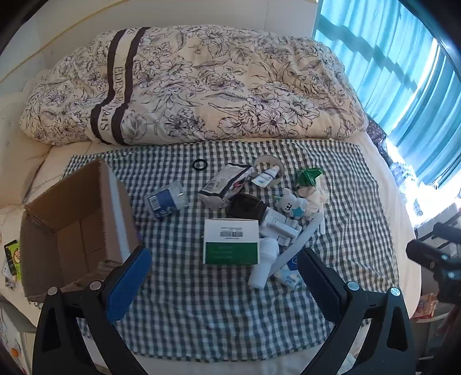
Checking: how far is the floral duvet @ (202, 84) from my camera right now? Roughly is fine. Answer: Close to 49 cm.
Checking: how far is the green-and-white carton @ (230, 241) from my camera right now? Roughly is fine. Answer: Close to 27 cm.
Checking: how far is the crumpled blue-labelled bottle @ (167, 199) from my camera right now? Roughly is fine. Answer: Close to 34 cm.
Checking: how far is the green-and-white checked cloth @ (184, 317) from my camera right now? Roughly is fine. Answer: Close to 27 cm.
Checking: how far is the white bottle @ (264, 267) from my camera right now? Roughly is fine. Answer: Close to 29 cm.
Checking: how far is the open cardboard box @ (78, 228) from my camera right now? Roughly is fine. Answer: Close to 33 cm.
